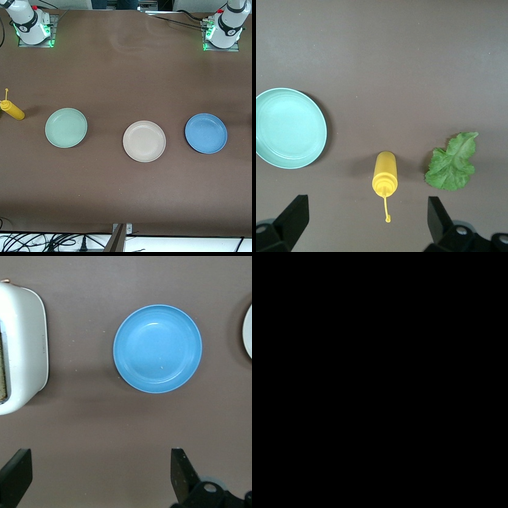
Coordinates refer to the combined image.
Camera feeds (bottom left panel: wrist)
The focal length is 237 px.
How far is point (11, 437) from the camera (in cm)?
57.6
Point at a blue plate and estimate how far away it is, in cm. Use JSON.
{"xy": [157, 348], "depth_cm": 54.1}
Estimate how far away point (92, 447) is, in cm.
59.0
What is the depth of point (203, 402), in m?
0.579
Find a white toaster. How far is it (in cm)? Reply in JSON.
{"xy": [27, 356], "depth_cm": 39.8}
